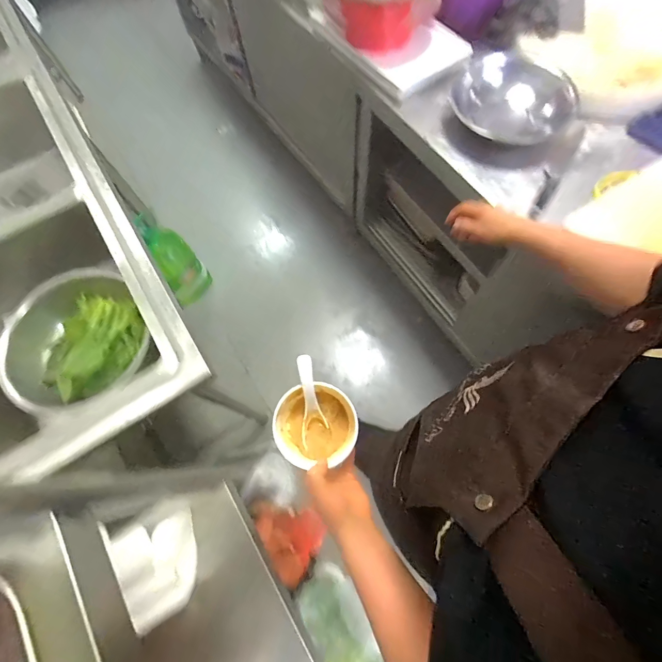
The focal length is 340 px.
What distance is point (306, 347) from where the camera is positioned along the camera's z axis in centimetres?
169.4

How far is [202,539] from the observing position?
2.362ft

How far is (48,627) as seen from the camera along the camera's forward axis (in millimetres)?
268

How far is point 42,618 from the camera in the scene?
0.27 metres

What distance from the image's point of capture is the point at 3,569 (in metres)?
0.28

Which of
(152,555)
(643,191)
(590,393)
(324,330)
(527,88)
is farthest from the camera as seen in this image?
(324,330)

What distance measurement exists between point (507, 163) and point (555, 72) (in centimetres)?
30.5

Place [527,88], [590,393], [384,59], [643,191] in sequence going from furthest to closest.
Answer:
[384,59] > [527,88] > [643,191] > [590,393]

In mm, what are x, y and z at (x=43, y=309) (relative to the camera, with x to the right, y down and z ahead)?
(-759, -56, 897)

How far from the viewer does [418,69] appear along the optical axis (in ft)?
3.11

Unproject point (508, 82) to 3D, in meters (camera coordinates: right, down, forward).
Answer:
(0.451, -0.628, 0.862)

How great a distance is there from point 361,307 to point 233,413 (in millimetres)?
750

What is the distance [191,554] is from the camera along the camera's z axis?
66.0cm

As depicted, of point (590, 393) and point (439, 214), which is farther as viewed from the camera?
point (439, 214)

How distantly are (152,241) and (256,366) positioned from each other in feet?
2.19

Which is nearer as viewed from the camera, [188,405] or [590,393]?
[590,393]

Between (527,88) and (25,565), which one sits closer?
(25,565)

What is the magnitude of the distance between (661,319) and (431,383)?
1228 mm

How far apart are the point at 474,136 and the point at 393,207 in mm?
599

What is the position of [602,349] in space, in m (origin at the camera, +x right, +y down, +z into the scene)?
(0.214, 0.014, 0.268)

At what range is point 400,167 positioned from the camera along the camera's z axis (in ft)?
3.42

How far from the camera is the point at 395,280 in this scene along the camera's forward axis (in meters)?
1.47

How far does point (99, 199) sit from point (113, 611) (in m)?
0.88
